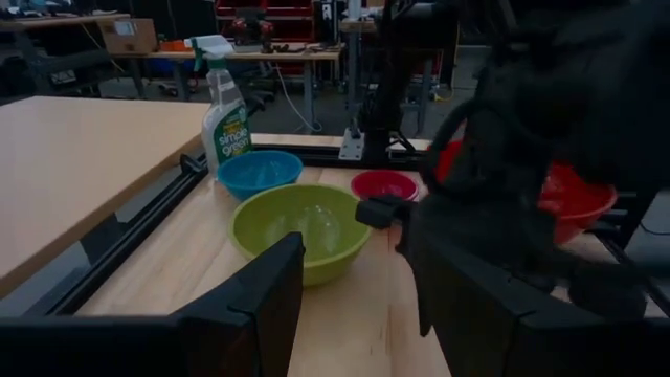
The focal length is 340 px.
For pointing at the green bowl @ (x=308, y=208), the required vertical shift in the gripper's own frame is down.
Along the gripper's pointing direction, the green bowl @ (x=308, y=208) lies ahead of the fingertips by 39.3 centimeters.
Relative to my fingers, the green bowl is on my left.
